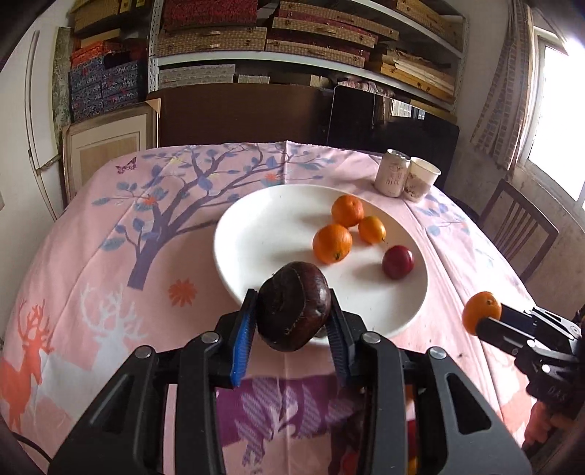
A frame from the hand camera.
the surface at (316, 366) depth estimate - 17.5 cm.
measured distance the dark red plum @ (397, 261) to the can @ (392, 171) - 24.1 cm.
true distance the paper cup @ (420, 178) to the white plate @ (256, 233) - 35.1 cm.
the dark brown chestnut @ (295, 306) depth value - 9.4 cm.
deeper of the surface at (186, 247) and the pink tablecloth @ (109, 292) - The surface at (186, 247).
